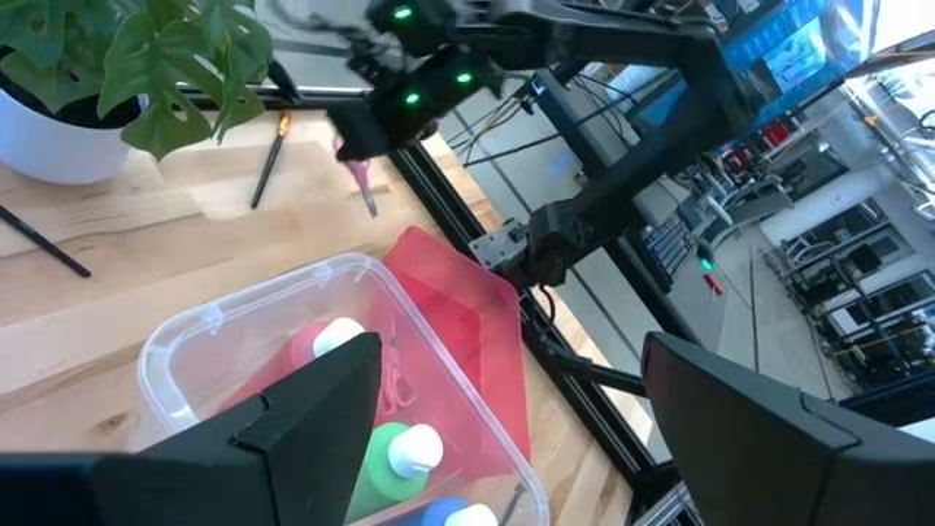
The horizontal and vertical correction to target the green bottle is 0.05m left and 0.14m down.
Along where the gripper points, the separation between its tips and the green bottle is 0.13m.
